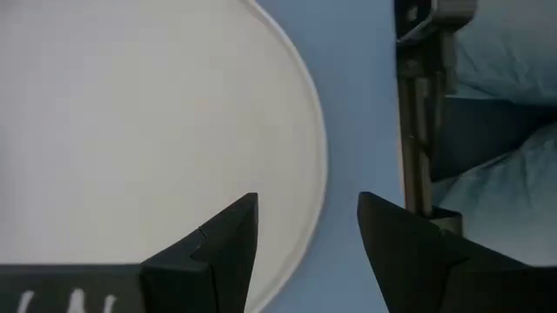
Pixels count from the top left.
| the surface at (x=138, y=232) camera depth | 20 centimeters |
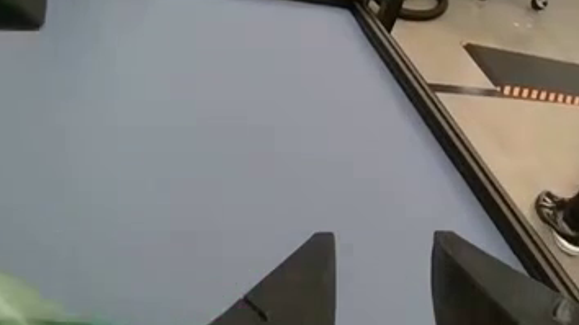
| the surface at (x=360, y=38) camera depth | 67 centimeters |
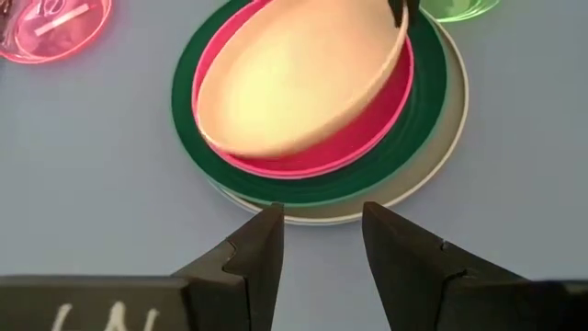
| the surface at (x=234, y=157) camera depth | 25 centimeters |
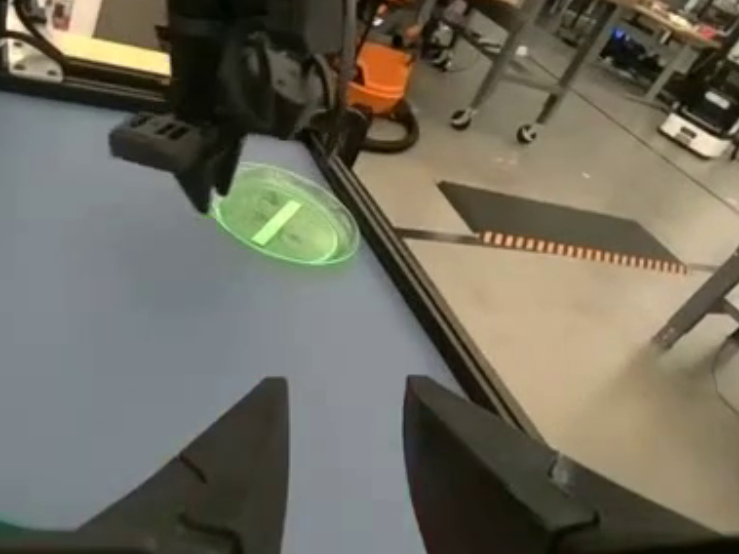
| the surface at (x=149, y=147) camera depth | 39 centimeters |
